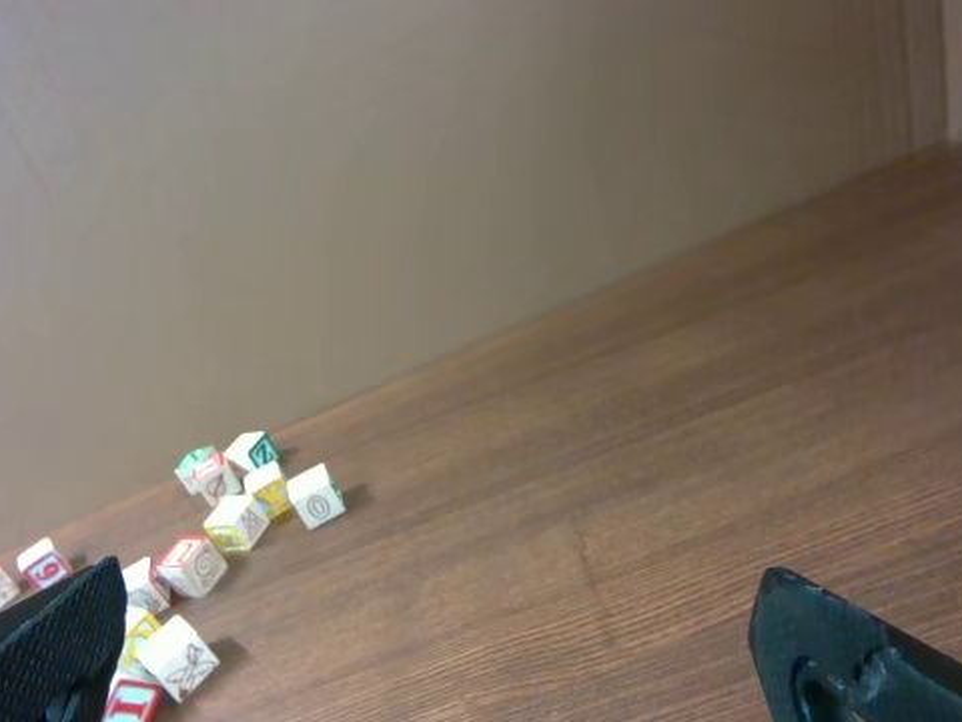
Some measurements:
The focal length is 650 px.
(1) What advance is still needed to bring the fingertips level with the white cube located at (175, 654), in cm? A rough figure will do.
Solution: 19
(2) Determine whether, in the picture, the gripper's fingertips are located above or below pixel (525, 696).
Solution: above
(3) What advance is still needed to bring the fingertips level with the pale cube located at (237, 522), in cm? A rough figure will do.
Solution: 31
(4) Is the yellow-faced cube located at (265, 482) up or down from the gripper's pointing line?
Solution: down
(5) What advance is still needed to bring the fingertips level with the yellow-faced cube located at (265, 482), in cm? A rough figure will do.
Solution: 34
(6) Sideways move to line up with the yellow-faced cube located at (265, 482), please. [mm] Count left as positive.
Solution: 135
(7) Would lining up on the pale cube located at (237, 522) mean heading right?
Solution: no
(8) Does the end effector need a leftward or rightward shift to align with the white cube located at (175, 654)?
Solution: left
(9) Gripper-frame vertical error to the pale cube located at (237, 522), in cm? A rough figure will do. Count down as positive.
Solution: 23
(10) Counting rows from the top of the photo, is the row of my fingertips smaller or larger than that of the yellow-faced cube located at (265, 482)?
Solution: larger
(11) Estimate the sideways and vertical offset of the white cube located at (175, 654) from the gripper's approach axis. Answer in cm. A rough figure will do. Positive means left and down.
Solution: (15, 23)
